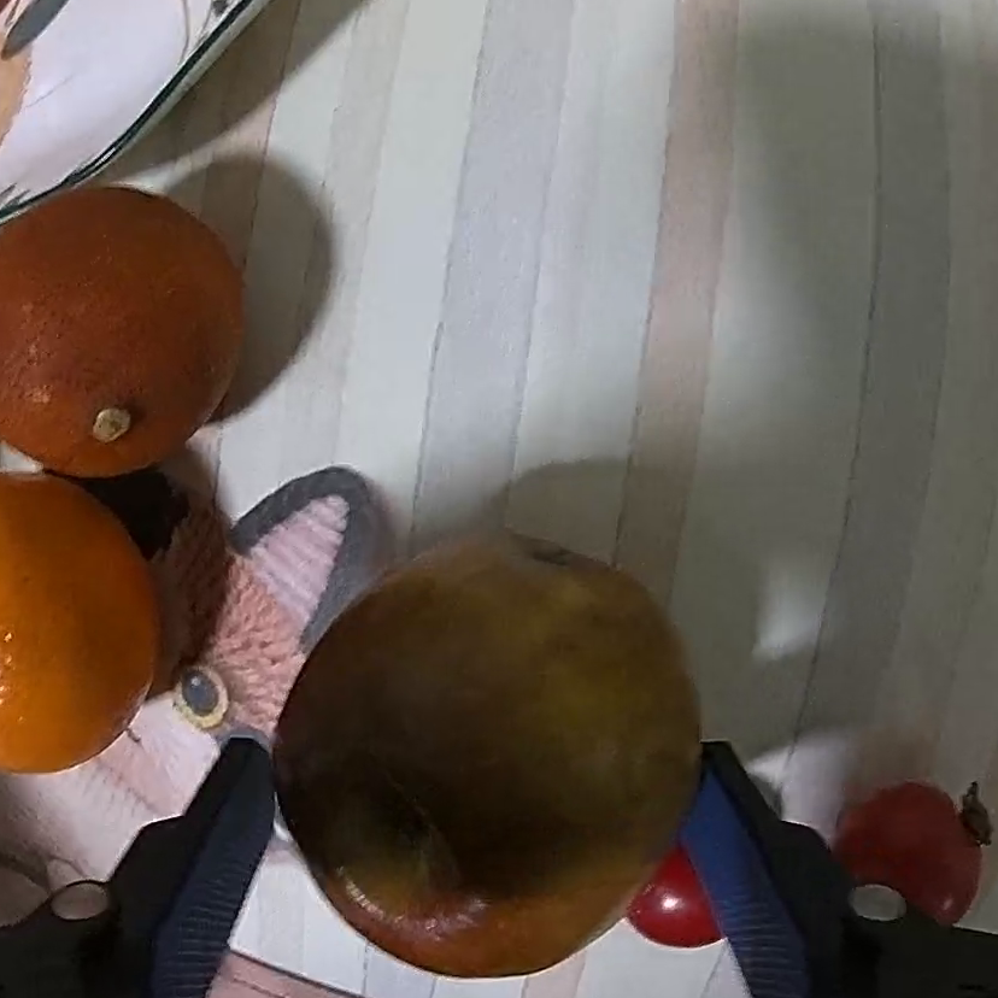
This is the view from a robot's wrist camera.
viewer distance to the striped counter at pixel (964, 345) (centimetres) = 11.1
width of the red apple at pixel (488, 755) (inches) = 2.2
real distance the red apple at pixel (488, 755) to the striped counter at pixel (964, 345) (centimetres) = 11.0
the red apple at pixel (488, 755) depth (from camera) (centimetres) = 8.6
